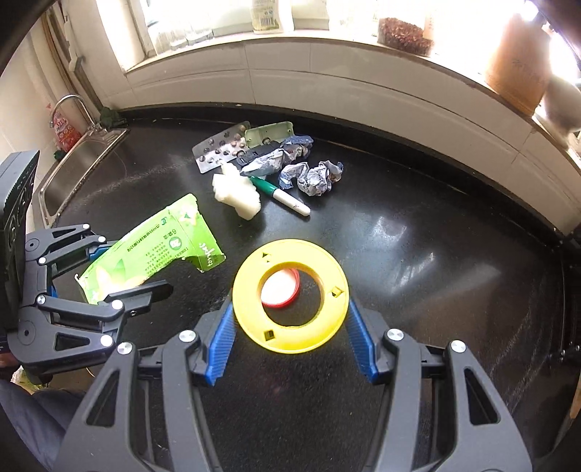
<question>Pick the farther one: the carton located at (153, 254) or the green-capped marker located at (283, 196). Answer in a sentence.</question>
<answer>Of the carton located at (153, 254) and the green-capped marker located at (283, 196), the more distant from the viewpoint is the green-capped marker.</answer>
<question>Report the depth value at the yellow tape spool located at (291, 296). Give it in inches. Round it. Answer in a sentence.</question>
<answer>The z-distance from the camera to the yellow tape spool located at (291, 296) is 9 inches.</answer>
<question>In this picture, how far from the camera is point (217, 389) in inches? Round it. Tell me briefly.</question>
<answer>The depth of point (217, 389) is 7 inches.</answer>
